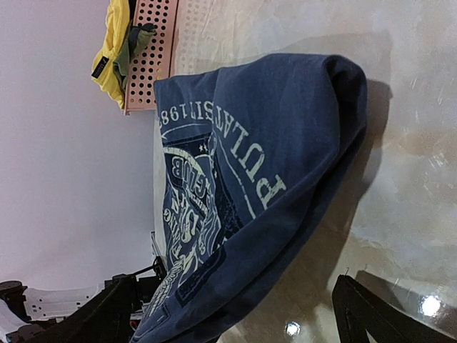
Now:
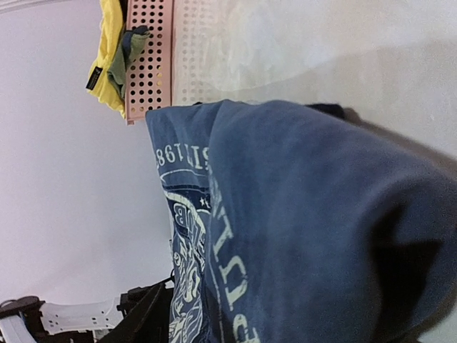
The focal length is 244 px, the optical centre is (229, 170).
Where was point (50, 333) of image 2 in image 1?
[32, 319]
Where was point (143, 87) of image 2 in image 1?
[144, 80]
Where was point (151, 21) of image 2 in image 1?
[156, 20]
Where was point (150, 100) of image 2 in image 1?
[148, 93]
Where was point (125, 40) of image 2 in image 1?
[132, 35]
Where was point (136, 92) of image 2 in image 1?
[136, 84]
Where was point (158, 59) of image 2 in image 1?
[159, 56]
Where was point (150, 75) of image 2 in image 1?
[150, 70]
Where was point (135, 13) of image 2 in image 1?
[142, 11]
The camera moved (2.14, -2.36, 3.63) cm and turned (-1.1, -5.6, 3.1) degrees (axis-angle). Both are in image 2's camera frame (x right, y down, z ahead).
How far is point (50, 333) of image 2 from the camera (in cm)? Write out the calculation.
Same point in image 1: (32, 319)
Lens distortion: too large to triangulate
Depth ≈ 34.3 cm
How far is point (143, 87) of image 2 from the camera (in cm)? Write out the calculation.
Same point in image 1: (144, 80)
Lens distortion: too large to triangulate
Depth ≈ 39.3 cm
